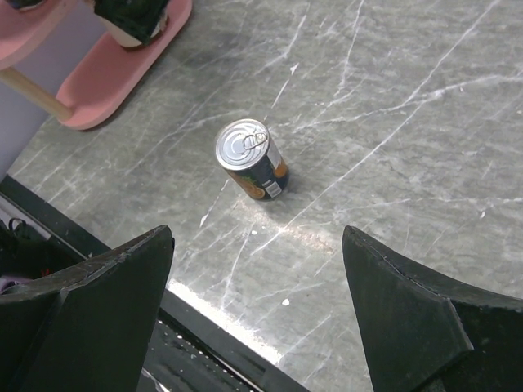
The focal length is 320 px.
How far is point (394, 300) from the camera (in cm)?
8.7
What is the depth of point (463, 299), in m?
0.07
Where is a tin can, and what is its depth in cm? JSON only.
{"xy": [248, 153], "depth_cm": 39.0}
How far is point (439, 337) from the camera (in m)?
0.06
